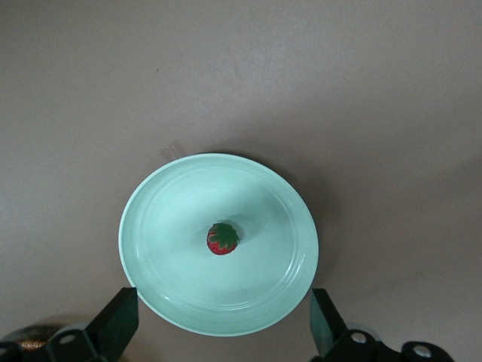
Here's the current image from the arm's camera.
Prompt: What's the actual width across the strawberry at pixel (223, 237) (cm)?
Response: 3.1 cm wide.

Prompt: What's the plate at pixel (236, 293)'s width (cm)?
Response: Just about 19.5 cm.

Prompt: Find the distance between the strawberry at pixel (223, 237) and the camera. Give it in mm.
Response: That's 280 mm.

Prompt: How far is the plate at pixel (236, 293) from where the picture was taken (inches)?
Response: The depth is 12.4 in.

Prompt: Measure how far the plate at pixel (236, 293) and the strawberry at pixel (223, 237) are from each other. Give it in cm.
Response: Just about 7.7 cm.

